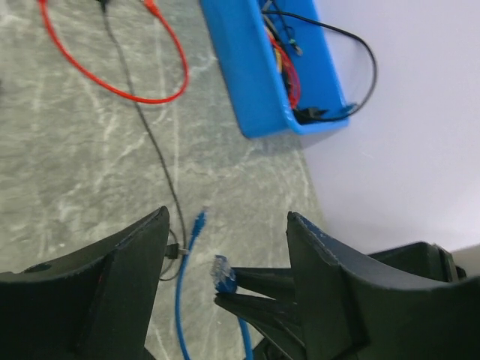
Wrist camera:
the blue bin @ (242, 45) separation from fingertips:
17.7 in
